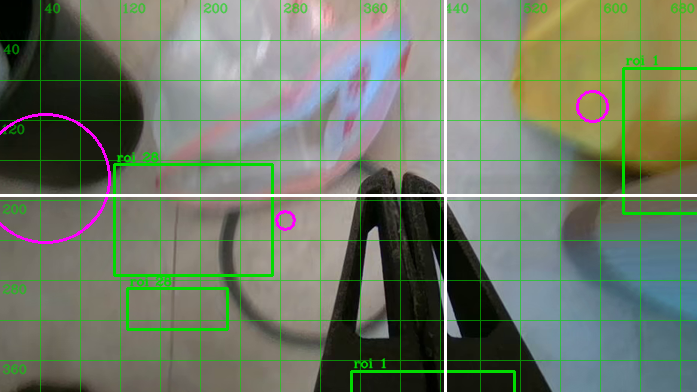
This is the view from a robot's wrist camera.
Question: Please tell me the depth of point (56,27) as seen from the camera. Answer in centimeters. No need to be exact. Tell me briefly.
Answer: Maybe 42cm.

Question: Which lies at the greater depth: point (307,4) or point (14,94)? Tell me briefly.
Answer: Point (307,4) is further.

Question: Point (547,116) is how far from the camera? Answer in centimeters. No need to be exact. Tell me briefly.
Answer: Somewhere near 60cm.

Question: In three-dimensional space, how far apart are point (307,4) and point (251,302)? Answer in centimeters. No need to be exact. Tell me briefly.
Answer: 37cm

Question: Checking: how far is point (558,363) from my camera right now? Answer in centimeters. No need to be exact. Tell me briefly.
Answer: Close to 61cm.

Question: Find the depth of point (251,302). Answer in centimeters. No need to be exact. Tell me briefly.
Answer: I'd estimate 62cm.

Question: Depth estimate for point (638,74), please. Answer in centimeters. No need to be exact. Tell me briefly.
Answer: Point (638,74) sits about 49cm away.

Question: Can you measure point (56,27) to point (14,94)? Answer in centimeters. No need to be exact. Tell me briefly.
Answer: 7cm

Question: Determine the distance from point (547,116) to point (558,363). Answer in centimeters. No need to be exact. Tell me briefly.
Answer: Close to 32cm.

